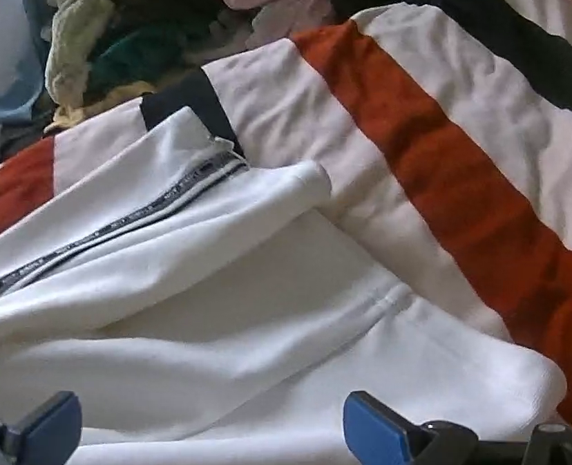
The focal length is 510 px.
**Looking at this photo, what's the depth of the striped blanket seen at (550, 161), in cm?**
40.0

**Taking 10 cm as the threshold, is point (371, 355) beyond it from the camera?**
Yes.

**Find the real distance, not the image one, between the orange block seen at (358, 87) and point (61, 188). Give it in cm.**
Not found.

